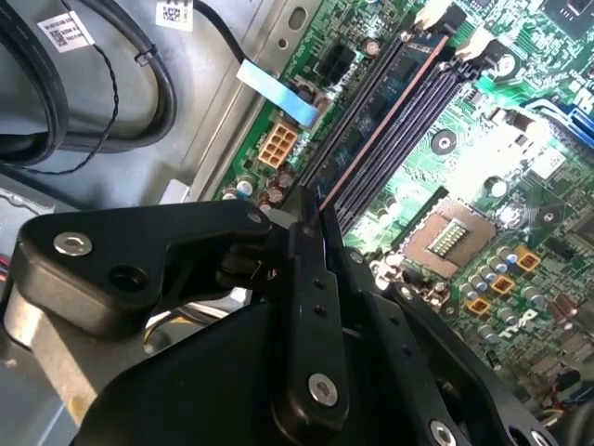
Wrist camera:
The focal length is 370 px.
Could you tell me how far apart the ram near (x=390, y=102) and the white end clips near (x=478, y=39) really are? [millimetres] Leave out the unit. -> 39
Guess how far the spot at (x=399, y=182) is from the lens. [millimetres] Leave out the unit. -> 181
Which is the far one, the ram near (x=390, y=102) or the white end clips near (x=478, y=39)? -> ram
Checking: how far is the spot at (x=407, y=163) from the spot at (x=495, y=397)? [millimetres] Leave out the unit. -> 115
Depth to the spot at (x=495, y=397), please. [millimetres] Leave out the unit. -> 85
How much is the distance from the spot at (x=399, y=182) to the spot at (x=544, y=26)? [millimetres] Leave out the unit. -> 86
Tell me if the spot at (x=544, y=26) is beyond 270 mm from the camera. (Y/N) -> N.
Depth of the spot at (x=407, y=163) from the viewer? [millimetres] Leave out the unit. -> 177
